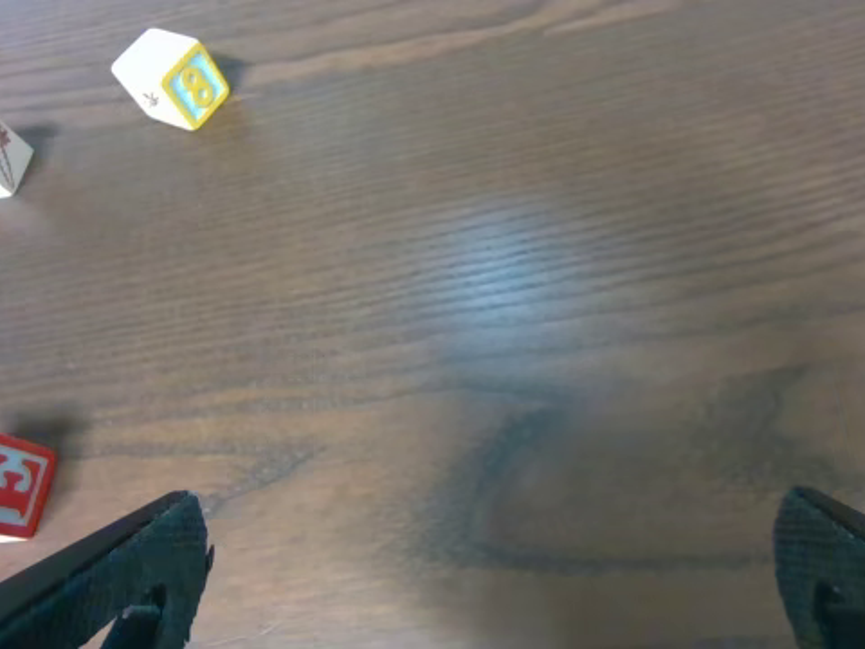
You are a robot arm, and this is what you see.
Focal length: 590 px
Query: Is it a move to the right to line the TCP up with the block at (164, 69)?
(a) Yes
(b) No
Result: (b) No
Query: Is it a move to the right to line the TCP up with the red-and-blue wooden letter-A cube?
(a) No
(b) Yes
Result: (a) No
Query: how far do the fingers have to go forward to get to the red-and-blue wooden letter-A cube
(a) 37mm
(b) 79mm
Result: (b) 79mm
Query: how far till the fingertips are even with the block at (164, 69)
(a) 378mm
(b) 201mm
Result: (b) 201mm
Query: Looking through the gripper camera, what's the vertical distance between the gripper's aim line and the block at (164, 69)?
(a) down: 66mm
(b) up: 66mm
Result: (b) up: 66mm
